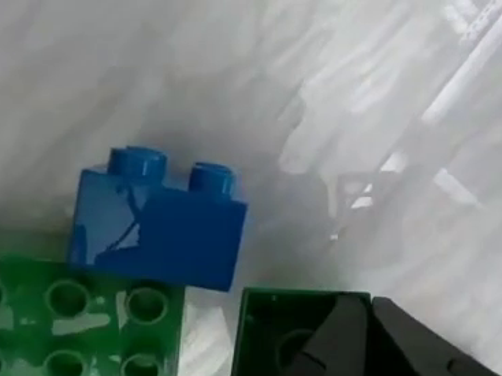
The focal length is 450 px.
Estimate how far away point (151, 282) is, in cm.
9.5
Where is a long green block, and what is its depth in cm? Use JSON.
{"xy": [22, 330], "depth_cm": 9.2}
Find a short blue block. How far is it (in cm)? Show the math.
Position in the image: (159, 227)
Opposite edges: (77, 202), (242, 231)
Apparent span = √((242 - 77)² + (231 - 202)²) = 168 px
Physical span ≈ 3.1 cm
Distance = focal length · physical span / apparent span = 450 · 3.1 / 168 = 8.3 cm
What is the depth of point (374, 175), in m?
0.127
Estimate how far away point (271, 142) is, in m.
0.118
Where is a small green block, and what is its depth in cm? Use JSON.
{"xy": [275, 343], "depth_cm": 10.2}
